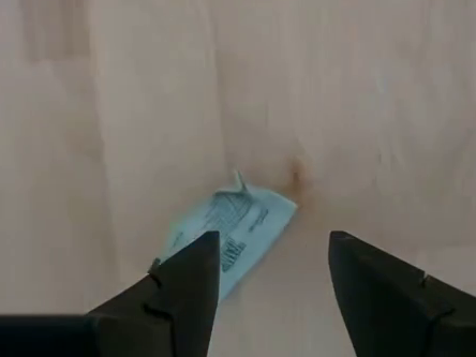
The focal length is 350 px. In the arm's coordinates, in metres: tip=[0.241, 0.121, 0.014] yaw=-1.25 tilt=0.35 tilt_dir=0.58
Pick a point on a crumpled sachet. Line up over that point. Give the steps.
Crumpled sachet: at (228, 228)
Going straight down, the gripper lands at: (273, 231)
Offset right in the picture ~ -0.018 m
Offset up in the picture ~ 0.001 m
Picture right, in the arm's axes = (cos(yaw), sin(yaw)) = (cos(-1.25), sin(-1.25)) = (0.315, -0.949)
Picture up, in the arm's axes = (-sin(yaw), cos(yaw)) = (0.949, 0.315)
Move = offset right * picture right + offset up * picture up = -0.018 * (0.315, -0.949) + 0.001 * (0.949, 0.315) = (-0.005, 0.017) m
New position = tip + move = (0.241, 0.121) + (-0.005, 0.017) = (0.236, 0.138) m
Distance to move = sqrt((-0.005)**2 + 0.017**2) = 0.018 m
Lined up before moving (within 0.02 m)? 0.018 < 0.02, so yes
